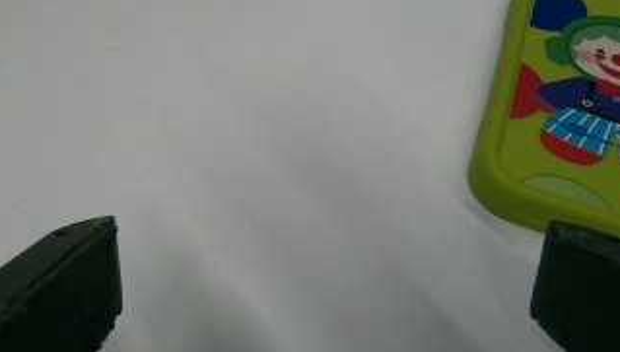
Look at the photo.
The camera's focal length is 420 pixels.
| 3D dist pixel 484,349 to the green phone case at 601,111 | 8.9 cm |
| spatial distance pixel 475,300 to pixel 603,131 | 7.1 cm |
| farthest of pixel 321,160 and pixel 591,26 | pixel 591,26 |
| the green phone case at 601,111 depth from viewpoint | 14.5 cm |
